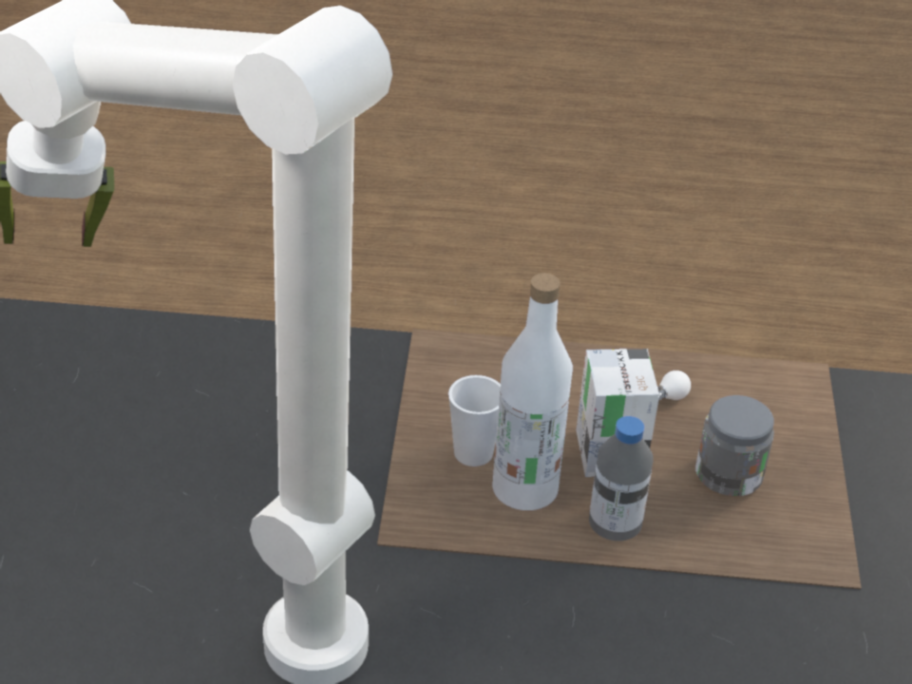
Q1. How far apart are the bottle at pixel (621, 482) and the jar at pixel (735, 446) in real space, point to point (meters)? Tell me briefly.
A1. 0.16 metres or so.

Q2. Tell me how far it is between the spot at pixel (474, 439) and the spot at pixel (554, 172). (Unit: meters) Tell me briefly.
A2. ~1.97 metres

Q3. I wonder if the spot at pixel (825, 142) is further away from the camera than the jar at pixel (735, 446). Answer yes or no.
A3. Yes

Q4. Identify the one closer to the camera: the bottle at pixel (621, 482) or the spot at pixel (454, 276). Tell me briefly.
A4. It looks like the bottle at pixel (621, 482) is nearer.

Q5. Find the depth of the cup at pixel (474, 418). (Unit: meters) Tell me briefly.
A5. The cup at pixel (474, 418) sits about 1.77 metres away.

Q6. Of the two, the spot at pixel (474, 439) and the spot at pixel (554, 172), which is closest to the camera? Tell me briefly.
A6. The spot at pixel (474, 439), it seems.

